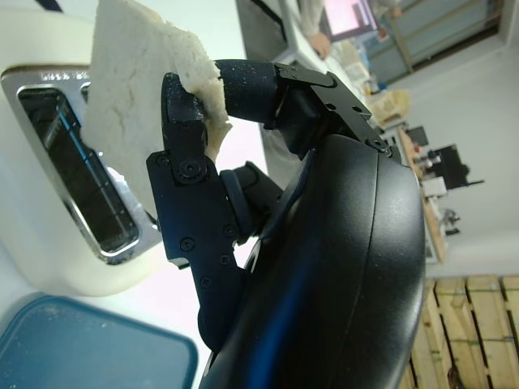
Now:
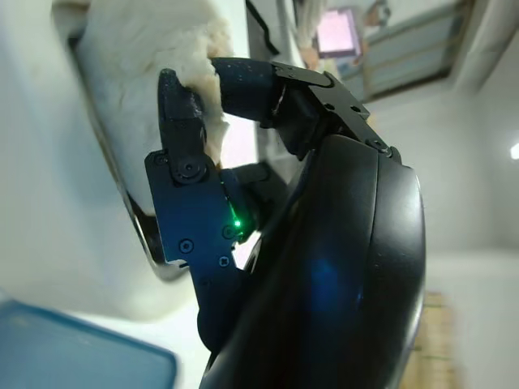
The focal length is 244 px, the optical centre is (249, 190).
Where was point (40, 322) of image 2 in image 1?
[72, 313]
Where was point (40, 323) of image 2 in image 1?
[72, 314]
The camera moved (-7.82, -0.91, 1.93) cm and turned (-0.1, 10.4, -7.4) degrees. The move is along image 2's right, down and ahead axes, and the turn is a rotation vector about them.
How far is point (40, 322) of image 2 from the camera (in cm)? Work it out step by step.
In image 1: (72, 313)
Lens distortion: too large to triangulate
Estimated depth ~ 21.6 cm
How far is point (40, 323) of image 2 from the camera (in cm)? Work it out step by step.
In image 1: (72, 314)
Lens distortion: small
Corrected for the turn = (72, 314) rotated by (0.1, -10.4, 7.4) degrees = (-25, 304)
Parallax in x = -25 - 40 = -65 px
Pixels from centre = -25 - 249 = -274 px
Depth = (focal length * move right - pixels from centre * move ahead) / parallax = (244 * (-7.82) - (-274) * 1.93) / (-65) = (-1908.08 - (-528.82)) / (-65) = -1379.26 / (-65) = 21.2 cm
